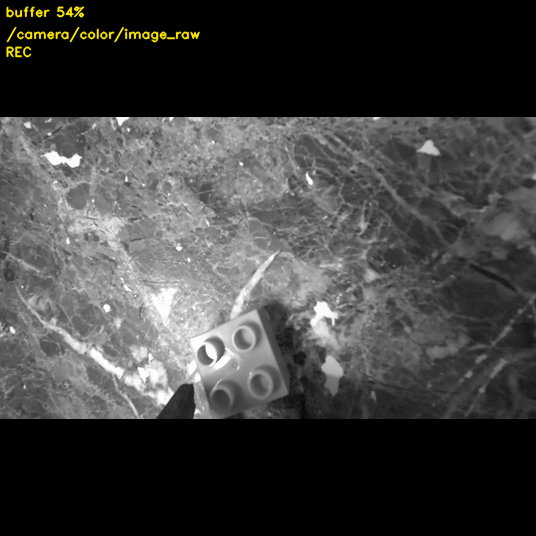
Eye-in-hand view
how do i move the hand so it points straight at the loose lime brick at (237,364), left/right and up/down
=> left by 4 mm; up by 15 mm
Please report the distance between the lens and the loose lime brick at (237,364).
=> 88 mm
